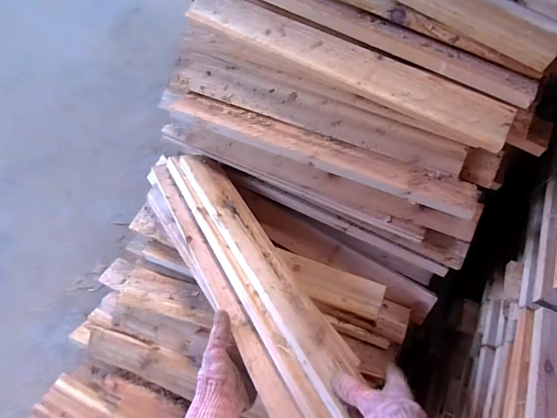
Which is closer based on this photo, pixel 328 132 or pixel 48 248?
pixel 328 132

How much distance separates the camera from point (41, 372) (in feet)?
3.820

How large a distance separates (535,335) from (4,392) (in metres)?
1.361

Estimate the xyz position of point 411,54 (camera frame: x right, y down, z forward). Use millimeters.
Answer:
(191, -221, 483)

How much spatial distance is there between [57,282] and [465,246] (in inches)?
52.27

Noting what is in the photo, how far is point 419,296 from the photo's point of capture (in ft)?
1.996

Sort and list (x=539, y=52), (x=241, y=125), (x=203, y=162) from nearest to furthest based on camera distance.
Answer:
(x=539, y=52) < (x=241, y=125) < (x=203, y=162)

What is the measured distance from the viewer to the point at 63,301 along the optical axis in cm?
132.3

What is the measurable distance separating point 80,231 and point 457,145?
53.82 inches

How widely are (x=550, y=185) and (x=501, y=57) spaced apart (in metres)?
0.240

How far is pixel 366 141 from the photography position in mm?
554

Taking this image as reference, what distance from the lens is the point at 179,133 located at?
680 mm

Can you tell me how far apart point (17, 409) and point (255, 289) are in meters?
1.017

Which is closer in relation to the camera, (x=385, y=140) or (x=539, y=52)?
(x=539, y=52)

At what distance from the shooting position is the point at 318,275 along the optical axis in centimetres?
62.9

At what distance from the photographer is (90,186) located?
5.148 feet

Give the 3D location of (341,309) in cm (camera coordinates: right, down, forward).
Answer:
(11.1, 17.0, 60.5)

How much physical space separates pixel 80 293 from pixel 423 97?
1319 millimetres

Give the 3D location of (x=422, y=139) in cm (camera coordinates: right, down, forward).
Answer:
(22.3, -10.8, 52.2)

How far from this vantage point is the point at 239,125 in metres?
0.582

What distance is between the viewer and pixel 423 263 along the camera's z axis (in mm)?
598

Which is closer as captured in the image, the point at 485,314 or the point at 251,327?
the point at 251,327

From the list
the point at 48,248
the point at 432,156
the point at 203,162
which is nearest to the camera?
the point at 432,156
